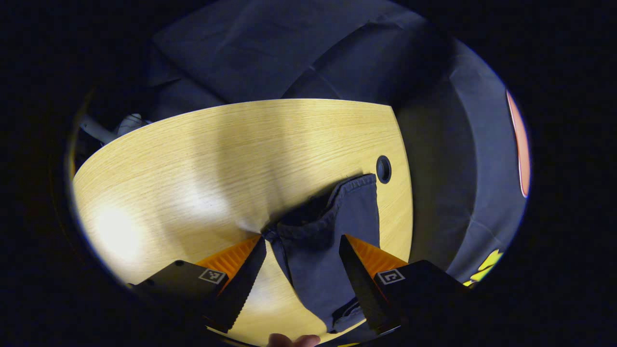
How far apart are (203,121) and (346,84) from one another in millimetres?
420

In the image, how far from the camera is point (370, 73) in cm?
30.2

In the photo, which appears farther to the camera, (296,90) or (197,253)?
(296,90)

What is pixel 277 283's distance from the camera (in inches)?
6.06

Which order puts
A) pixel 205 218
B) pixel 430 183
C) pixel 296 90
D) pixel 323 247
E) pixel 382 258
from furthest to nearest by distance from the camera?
pixel 296 90, pixel 430 183, pixel 323 247, pixel 205 218, pixel 382 258

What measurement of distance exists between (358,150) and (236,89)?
1.688 feet

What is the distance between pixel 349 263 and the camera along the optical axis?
0.367 ft

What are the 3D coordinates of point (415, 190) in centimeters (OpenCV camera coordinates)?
(31.0, 4.7, 36.2)

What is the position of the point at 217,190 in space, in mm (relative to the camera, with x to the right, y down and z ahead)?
(-85, 16, 128)

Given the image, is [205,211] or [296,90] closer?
[205,211]

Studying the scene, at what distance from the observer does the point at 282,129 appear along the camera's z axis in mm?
165

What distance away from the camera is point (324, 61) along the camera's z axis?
0.309m

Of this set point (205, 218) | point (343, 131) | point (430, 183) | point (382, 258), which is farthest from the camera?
point (430, 183)

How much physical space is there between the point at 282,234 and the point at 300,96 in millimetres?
506

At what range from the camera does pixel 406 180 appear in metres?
0.346

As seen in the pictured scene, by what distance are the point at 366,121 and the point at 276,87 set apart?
1.168 feet

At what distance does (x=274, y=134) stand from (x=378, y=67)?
1.189ft

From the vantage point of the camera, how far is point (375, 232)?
25.0 centimetres

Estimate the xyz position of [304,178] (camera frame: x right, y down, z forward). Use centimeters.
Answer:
(-0.3, 0.3, 18.1)

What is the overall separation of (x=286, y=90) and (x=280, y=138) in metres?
0.399

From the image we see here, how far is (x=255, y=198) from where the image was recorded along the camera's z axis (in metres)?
0.149

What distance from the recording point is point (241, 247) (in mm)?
112

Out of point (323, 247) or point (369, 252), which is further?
point (323, 247)
